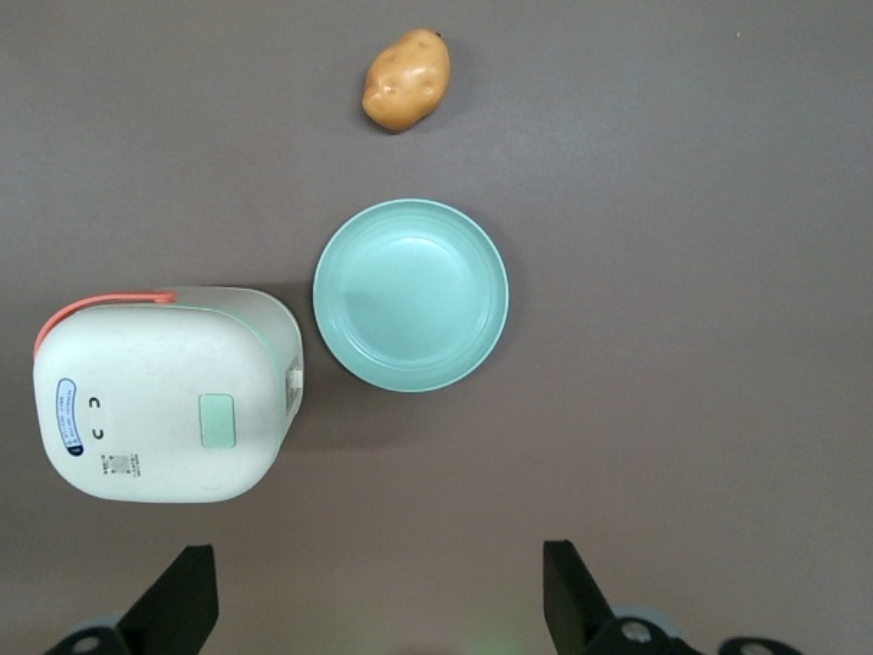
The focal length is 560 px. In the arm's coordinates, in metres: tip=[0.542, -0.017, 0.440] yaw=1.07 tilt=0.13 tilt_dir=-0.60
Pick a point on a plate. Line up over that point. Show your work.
Plate: pixel (411, 287)
Where the gripper would land: (417, 290)
Offset right in the picture ~ -0.006 m
Offset up in the picture ~ 0.002 m
Picture right, in the arm's axes = (cos(yaw), sin(yaw)) = (cos(1.07), sin(1.07)) = (0.480, 0.877)
Picture up, in the arm's axes = (-sin(yaw), cos(yaw)) = (-0.877, 0.480)
Move = offset right * picture right + offset up * picture up = -0.006 * (0.480, 0.877) + 0.002 * (-0.877, 0.480) = (-0.005, -0.004) m
Goal = tip + move = (0.542, -0.017) + (-0.005, -0.004) = (0.537, -0.021) m
Length of the move = sqrt((-0.005)**2 + (-0.004)**2) = 0.006 m
Lined up before the move (within 0.02 m)? 0.006 < 0.02, so yes
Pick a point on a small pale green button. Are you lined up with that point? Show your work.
Small pale green button: pixel (217, 408)
Where the gripper would land: (417, 290)
Offset right in the picture ~ -0.151 m
Offset up in the picture ~ -0.060 m
Picture right, in the arm's axes = (cos(yaw), sin(yaw)) = (cos(1.07), sin(1.07)) = (0.480, 0.877)
Picture up, in the arm's axes = (-sin(yaw), cos(yaw)) = (-0.877, 0.480)
Move = offset right * picture right + offset up * picture up = -0.151 * (0.480, 0.877) + (-0.060) * (-0.877, 0.480) = (-0.020, -0.161) m
Goal = tip + move = (0.542, -0.017) + (-0.020, -0.161) = (0.522, -0.178) m
Length of the move = sqrt((-0.020)**2 + (-0.161)**2) = 0.162 m
Lined up (within 0.02 m)? 0.162 >= 0.02, so no
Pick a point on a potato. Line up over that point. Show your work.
Potato: pixel (408, 78)
Where the gripper would land: (417, 290)
Offset right in the picture ~ -0.003 m
Offset up in the picture ~ 0.197 m
Picture right, in the arm's axes = (cos(yaw), sin(yaw)) = (cos(1.07), sin(1.07)) = (0.480, 0.877)
Picture up, in the arm's axes = (-sin(yaw), cos(yaw)) = (-0.877, 0.480)
Move = offset right * picture right + offset up * picture up = -0.003 * (0.480, 0.877) + 0.197 * (-0.877, 0.480) = (-0.174, 0.092) m
Goal = tip + move = (0.542, -0.017) + (-0.174, 0.092) = (0.368, 0.075) m
Length of the move = sqrt((-0.174)**2 + 0.092**2) = 0.197 m
Lined up before the move (within 0.02 m)? 0.197 >= 0.02, so no
